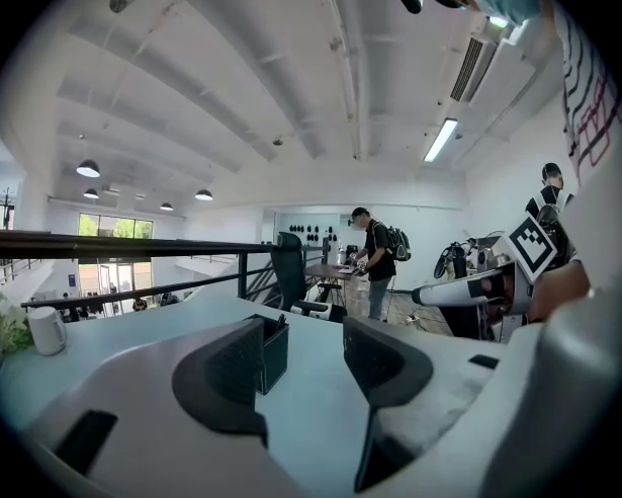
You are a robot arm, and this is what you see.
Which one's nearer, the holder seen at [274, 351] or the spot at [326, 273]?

It's the holder seen at [274, 351].

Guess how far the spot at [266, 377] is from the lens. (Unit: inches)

Maybe 9.4 in.

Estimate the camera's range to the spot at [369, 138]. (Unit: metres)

The camera is 3.081 m from the spot at [369, 138].

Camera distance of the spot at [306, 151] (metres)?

About 3.752 m.

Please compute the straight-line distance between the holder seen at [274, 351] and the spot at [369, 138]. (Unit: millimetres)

I get 4302 mm.

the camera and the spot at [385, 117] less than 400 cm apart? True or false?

True

